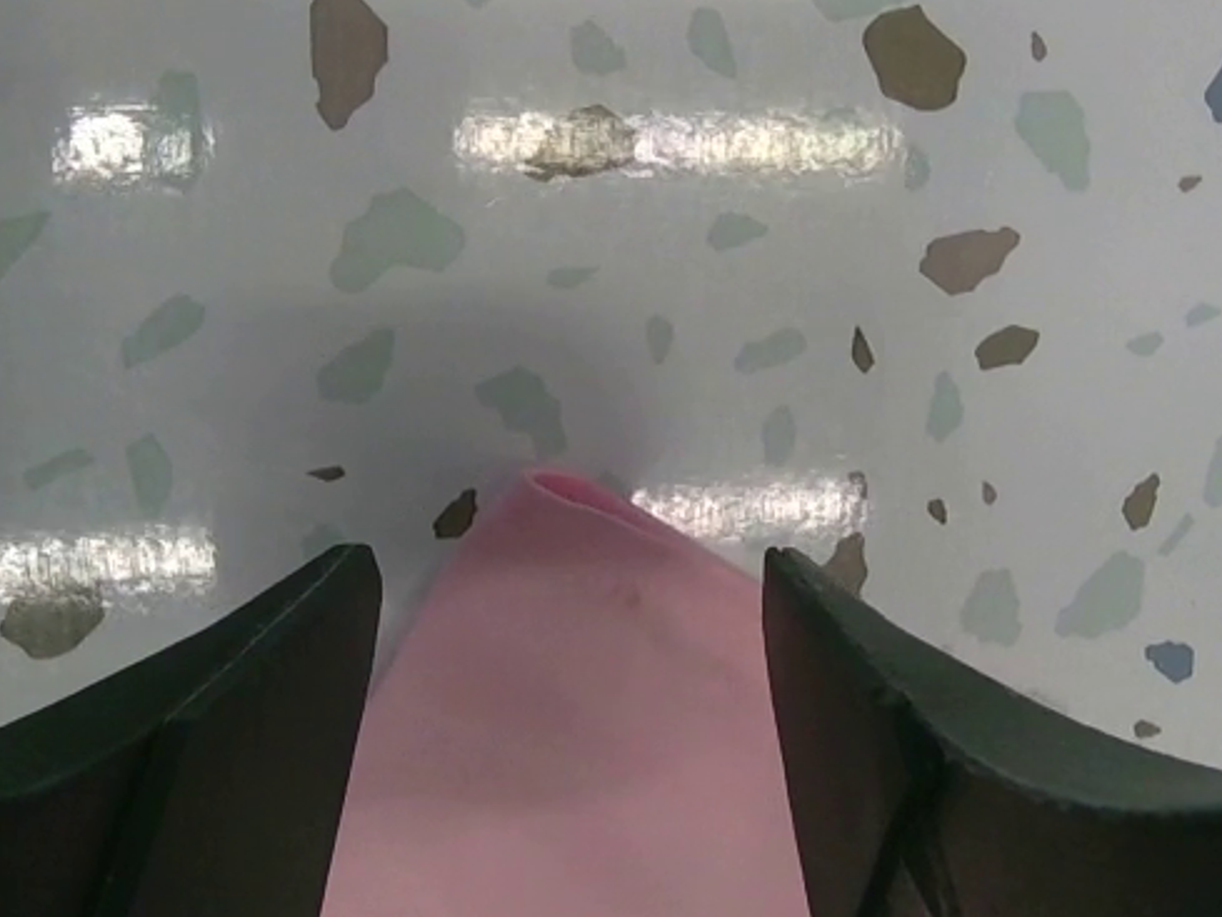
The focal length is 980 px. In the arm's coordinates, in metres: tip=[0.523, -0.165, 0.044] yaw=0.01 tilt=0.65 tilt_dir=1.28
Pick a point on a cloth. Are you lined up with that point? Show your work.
Cloth: pixel (568, 828)
Going straight down, the gripper lands at: (538, 507)
Offset right in the image ≈ 0.005 m
Offset up in the image ≈ -0.068 m
Image right, in the arm's axes = (cos(yaw), sin(yaw)) = (cos(0.01), sin(0.01)) = (1.000, 0.010)
Image up, in the arm's axes = (-sin(yaw), cos(yaw)) = (-0.010, 1.000)
Move = offset right × image right + offset up × image up = 0.005 × (1.000, 0.010) + (-0.068) × (-0.010, 1.000) = (0.006, -0.068) m
Goal = tip + move = (0.523, -0.165) + (0.006, -0.068) = (0.529, -0.233) m
Length of the move = √(0.006² + (-0.068)²) = 0.068 m
Lined up (within 0.02 m)? 0.068 ≥ 0.02, so no
